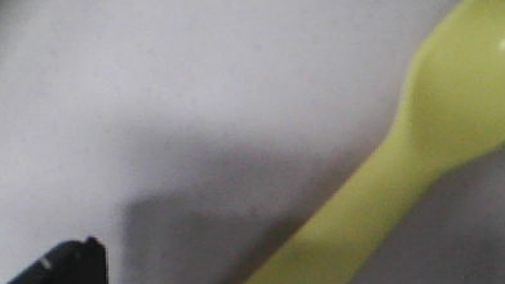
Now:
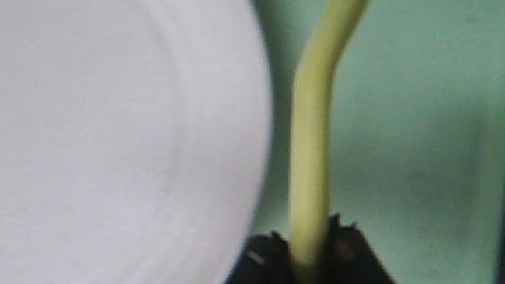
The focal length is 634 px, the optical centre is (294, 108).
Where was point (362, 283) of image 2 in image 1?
on the gripper
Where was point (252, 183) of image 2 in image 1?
out of view
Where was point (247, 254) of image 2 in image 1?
on the gripper
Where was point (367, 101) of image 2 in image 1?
out of view
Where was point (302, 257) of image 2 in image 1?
on the gripper
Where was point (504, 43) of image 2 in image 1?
out of view
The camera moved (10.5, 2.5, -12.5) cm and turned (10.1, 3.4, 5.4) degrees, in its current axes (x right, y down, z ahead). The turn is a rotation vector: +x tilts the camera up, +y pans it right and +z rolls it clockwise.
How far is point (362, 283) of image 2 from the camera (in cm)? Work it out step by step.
Match in image 1: it moves with the camera, so can't triangulate
Depth ≈ 9.1 cm
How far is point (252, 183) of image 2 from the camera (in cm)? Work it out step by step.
Match in image 1: out of view, so can't triangulate
Depth ≈ 23.8 cm
